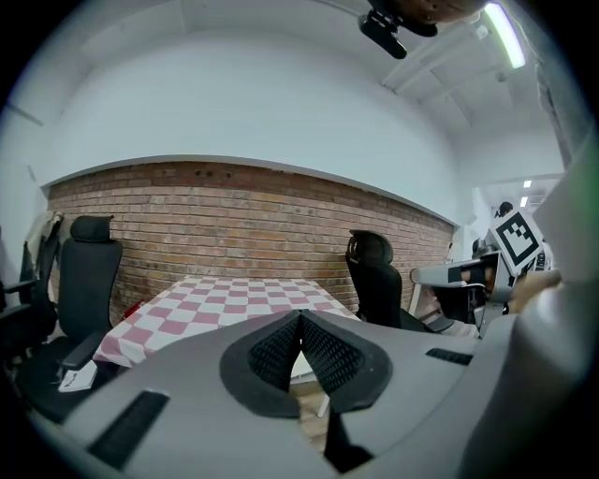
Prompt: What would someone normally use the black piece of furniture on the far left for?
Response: It is a chair, normally used for sitting on.

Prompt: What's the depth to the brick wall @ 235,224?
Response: approximately 31.2 inches

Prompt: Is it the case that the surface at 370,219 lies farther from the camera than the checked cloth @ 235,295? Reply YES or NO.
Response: YES

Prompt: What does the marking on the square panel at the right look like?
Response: It is a blocky black-and-white pattern, like a printed tracking marker.

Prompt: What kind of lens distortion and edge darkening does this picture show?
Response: Fisheye curving with black corners

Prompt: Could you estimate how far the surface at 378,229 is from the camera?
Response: approximately 42.7 inches

